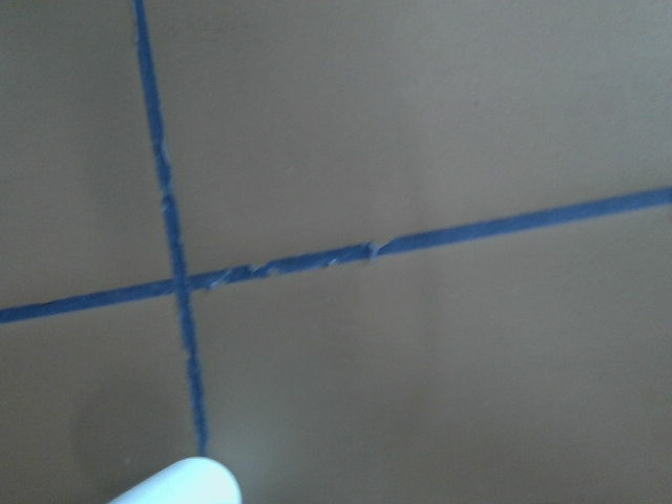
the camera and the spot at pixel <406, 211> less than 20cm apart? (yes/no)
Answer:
No
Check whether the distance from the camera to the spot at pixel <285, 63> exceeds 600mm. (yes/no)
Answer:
No
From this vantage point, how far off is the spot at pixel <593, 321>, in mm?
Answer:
Its depth is about 286mm.
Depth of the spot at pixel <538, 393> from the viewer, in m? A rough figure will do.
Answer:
I'd say 0.29m.
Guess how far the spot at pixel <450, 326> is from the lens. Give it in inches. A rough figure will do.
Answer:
The camera is 12in from the spot at pixel <450, 326>.
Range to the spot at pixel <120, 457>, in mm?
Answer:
318mm.
